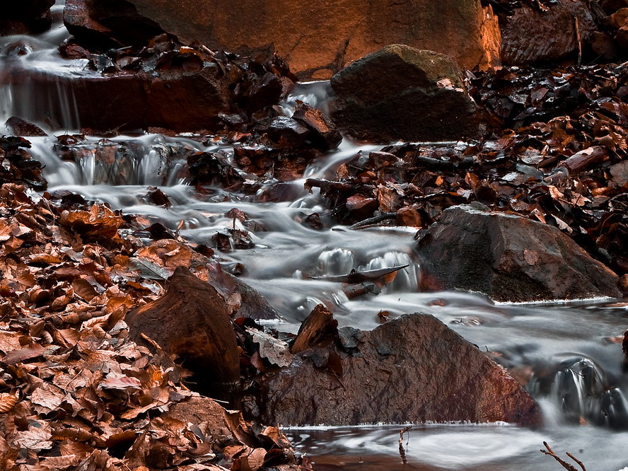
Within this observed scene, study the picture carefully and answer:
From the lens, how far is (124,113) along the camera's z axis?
8.23m

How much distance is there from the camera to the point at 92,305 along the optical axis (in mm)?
2889

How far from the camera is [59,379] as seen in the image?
213 centimetres

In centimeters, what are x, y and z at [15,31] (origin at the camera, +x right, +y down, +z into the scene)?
(-433, -296, 942)

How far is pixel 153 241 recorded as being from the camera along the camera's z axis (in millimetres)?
4471

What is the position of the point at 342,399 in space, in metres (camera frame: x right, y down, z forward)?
(0.12, 0.70, 2.77)

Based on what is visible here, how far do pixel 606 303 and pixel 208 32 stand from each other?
736 centimetres

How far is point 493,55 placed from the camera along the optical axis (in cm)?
1109

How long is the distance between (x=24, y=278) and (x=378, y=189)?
370cm

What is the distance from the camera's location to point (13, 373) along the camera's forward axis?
2.11 m

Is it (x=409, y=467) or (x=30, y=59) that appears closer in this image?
(x=409, y=467)

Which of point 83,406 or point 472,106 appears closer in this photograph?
point 83,406

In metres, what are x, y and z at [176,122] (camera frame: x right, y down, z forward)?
(-1.78, -1.46, 8.43)

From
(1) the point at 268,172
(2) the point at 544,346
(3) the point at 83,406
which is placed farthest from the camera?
(1) the point at 268,172

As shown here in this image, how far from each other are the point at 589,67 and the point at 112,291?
994 centimetres

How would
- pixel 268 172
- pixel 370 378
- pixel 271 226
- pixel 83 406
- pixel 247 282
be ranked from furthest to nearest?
pixel 268 172, pixel 271 226, pixel 247 282, pixel 370 378, pixel 83 406

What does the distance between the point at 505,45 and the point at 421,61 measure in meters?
4.19

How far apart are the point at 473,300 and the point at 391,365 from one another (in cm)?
164

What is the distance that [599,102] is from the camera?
8136mm

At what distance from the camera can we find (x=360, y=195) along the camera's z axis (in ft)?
20.3

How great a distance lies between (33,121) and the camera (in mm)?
7992

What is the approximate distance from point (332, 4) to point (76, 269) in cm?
780

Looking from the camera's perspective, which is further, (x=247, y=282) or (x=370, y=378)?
(x=247, y=282)
